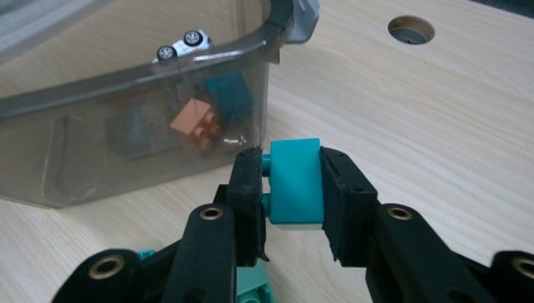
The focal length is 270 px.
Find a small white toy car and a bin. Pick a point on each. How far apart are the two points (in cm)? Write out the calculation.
Small white toy car: pixel (195, 42), depth ≈ 24.2 cm
Bin: pixel (119, 123), depth ≈ 14.3 cm
Difference in the image plane ≈ 8.3 cm
Depth difference = 24.2 − 14.3 = 9.9 cm
Straight-line distance = √(difference in the image plane² + depth difference²) = √(8.3² + 9.9²) = 12.9 cm
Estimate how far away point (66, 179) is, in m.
0.182
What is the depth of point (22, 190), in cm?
17.8
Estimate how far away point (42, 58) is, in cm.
31.5
